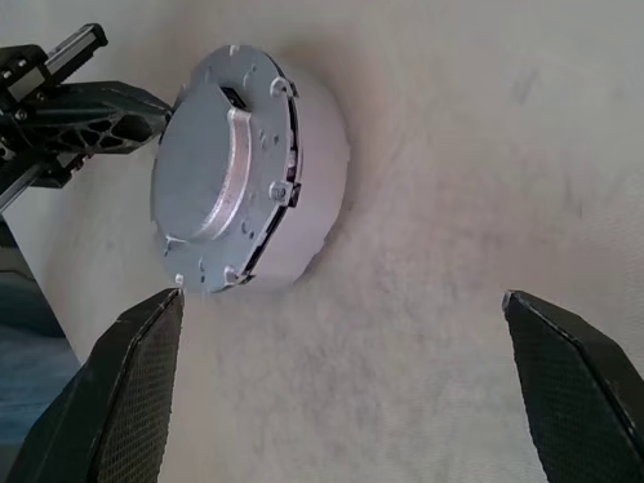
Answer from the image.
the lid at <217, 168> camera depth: 7 in.
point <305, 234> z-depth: 7 in.
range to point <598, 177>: 5 in.
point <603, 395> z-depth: 3 in.
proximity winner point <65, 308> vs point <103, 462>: Point <103, 462>.
